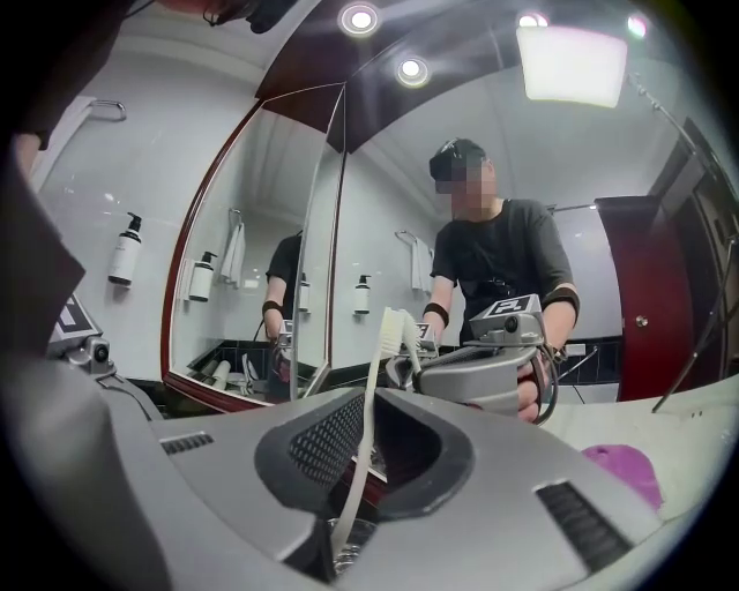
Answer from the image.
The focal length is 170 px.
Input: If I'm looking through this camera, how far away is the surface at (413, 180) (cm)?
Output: Approx. 119.4 cm
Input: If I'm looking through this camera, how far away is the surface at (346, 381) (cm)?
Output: Approx. 68.0 cm
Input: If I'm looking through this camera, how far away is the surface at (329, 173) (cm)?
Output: Approx. 71.7 cm
